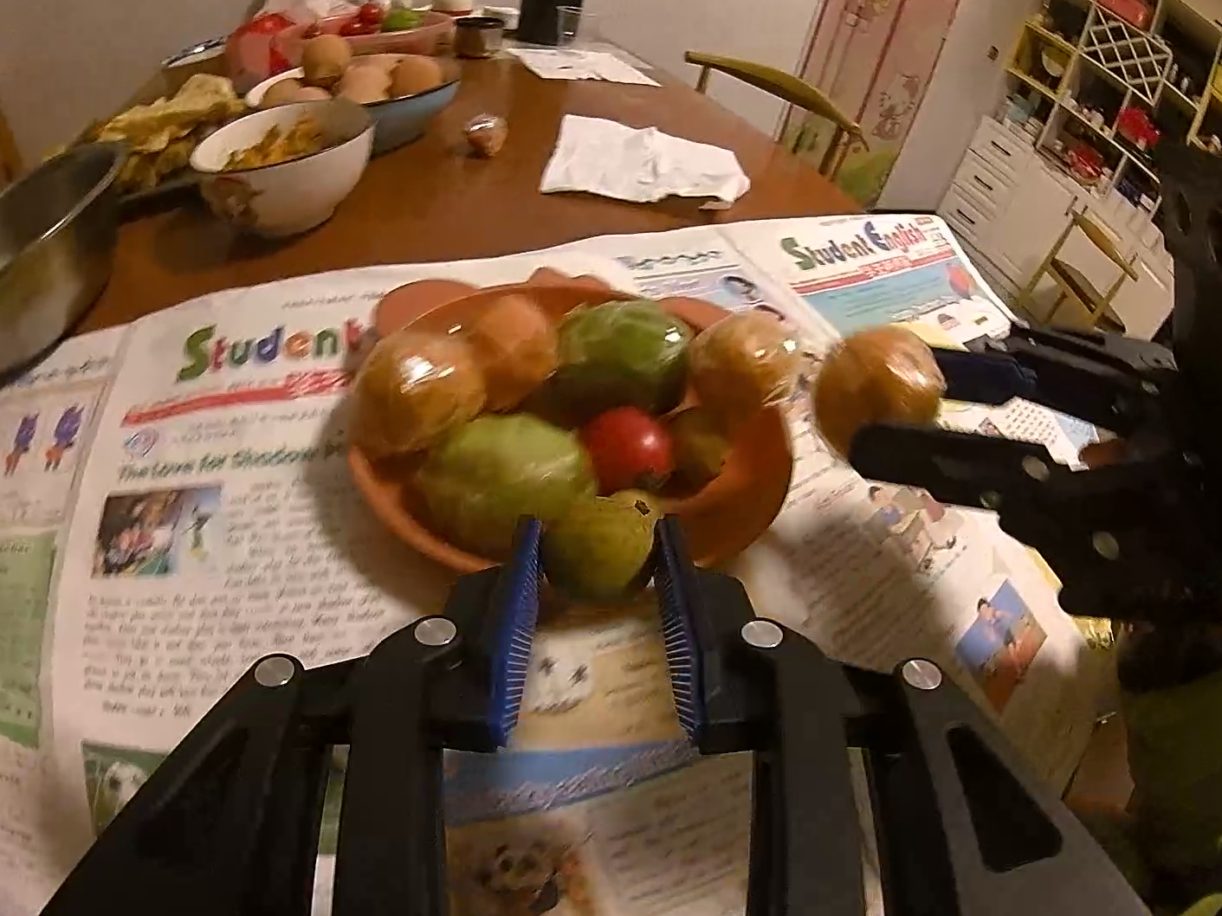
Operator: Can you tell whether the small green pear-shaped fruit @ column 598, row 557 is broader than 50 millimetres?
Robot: Nope
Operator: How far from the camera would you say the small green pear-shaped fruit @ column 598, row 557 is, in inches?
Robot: About 4.3 inches
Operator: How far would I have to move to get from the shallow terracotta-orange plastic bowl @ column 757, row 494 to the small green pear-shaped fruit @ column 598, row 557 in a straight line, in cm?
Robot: About 9.2 centimetres
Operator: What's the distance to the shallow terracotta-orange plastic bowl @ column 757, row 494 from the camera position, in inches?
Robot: About 7.1 inches
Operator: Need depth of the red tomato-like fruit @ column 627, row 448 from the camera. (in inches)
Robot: About 6.8 inches
